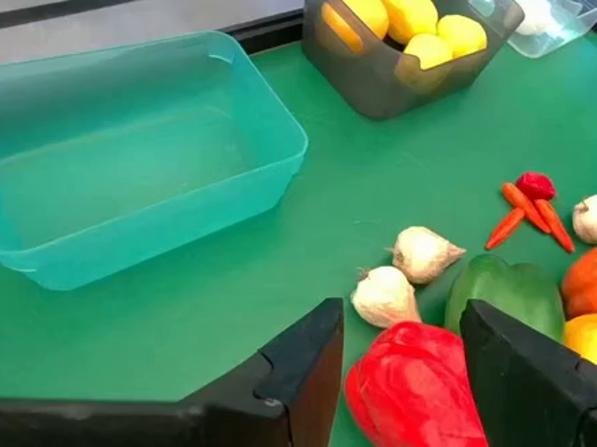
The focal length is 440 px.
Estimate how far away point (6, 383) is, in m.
0.233
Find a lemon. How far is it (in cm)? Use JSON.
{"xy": [461, 32], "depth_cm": 43.5}
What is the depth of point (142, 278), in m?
0.280
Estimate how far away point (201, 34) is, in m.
0.309
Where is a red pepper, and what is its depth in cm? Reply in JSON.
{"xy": [535, 183], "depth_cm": 40.3}
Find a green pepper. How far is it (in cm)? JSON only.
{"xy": [518, 288], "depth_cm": 27.8}
